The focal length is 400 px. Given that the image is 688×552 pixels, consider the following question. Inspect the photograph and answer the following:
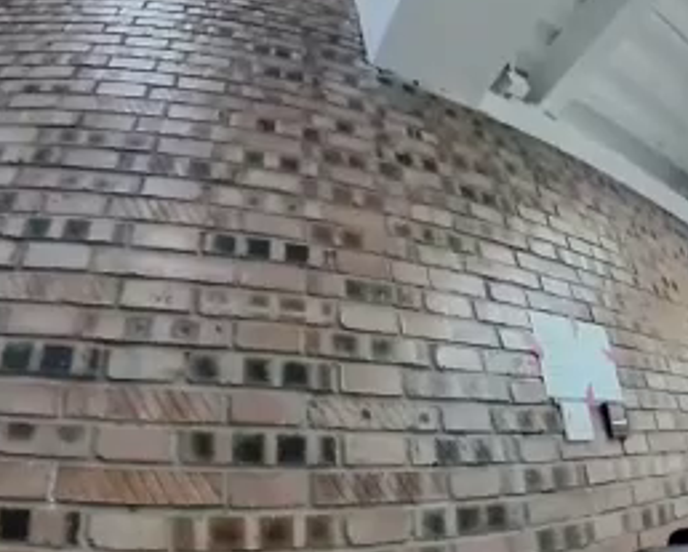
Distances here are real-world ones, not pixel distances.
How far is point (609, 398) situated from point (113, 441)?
3.466 ft

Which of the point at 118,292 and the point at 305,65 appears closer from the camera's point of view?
the point at 118,292

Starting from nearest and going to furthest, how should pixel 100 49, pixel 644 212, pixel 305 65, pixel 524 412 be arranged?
1. pixel 524 412
2. pixel 100 49
3. pixel 305 65
4. pixel 644 212

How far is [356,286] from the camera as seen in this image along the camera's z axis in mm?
760

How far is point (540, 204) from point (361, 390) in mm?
871

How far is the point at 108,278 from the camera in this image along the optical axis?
603 mm

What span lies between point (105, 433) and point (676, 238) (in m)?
2.169

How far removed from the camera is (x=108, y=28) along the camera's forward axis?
38.34 inches

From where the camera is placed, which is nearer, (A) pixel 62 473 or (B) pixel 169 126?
(A) pixel 62 473

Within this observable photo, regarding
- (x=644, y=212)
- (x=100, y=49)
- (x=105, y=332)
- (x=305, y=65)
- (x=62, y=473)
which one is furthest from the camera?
(x=644, y=212)

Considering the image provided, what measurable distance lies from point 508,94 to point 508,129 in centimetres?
22.8

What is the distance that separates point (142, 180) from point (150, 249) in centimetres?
16.4

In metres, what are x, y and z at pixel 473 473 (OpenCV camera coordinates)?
(0.233, 0.339, 0.633)

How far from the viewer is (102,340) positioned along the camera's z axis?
21.59 inches

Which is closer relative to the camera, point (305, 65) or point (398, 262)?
point (398, 262)

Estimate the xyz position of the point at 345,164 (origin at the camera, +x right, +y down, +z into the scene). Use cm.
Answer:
(0.4, -25.7, 93.8)

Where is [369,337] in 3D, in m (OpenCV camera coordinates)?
(0.046, 0.108, 0.709)

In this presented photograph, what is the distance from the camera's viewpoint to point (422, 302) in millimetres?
797

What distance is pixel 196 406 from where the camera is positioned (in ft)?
1.779

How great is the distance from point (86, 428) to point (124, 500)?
0.115m

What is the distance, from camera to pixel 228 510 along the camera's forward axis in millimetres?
476

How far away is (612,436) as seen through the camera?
0.803 meters

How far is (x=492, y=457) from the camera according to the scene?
0.662m
